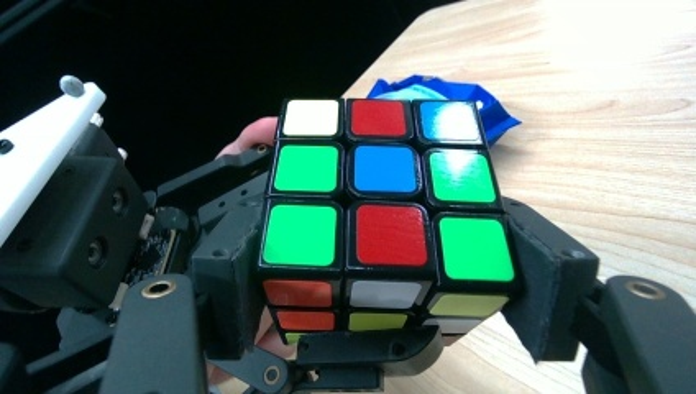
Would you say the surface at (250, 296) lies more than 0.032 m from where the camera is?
Yes.
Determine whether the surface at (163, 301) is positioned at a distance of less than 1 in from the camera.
No.
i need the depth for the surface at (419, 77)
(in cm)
Roughly 37.2 cm.
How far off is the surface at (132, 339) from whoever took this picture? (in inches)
Roughly 2.1 in.
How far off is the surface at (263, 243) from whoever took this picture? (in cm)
Roughly 7.9 cm.
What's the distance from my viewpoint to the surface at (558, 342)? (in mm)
Roughly 74 mm.
